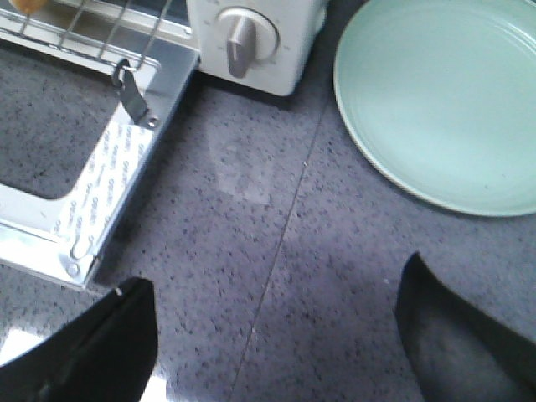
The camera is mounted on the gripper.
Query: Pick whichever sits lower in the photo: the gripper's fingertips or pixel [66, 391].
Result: In the photo, pixel [66, 391] appears lower than the gripper's fingertips.
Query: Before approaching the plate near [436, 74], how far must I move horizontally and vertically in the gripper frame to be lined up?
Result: It's 5.0in to the right and 1.7in up.
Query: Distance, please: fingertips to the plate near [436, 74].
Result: 10.6in from the fingertips.
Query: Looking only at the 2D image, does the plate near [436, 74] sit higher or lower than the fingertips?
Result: The plate near [436, 74] is higher in the 2D image.
